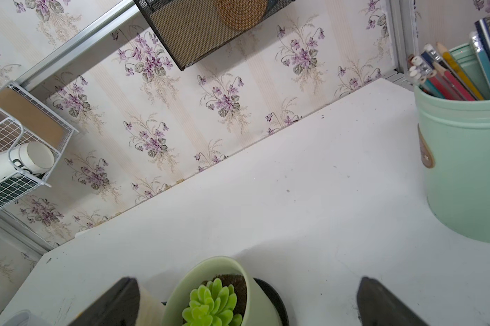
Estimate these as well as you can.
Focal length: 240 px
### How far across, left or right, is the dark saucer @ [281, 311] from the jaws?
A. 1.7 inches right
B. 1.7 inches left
A

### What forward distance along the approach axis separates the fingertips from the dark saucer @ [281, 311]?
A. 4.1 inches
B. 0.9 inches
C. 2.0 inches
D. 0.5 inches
A

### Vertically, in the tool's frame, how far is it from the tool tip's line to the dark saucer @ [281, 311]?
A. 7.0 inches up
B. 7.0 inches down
B

